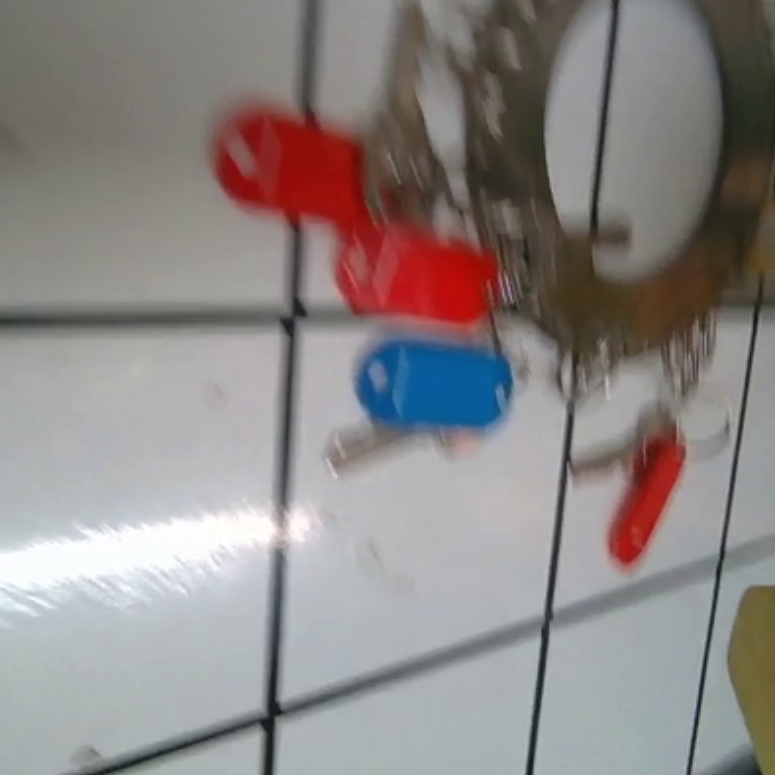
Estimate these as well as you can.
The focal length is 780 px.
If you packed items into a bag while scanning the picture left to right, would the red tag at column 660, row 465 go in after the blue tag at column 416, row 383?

yes

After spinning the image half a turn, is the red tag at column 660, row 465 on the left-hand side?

yes

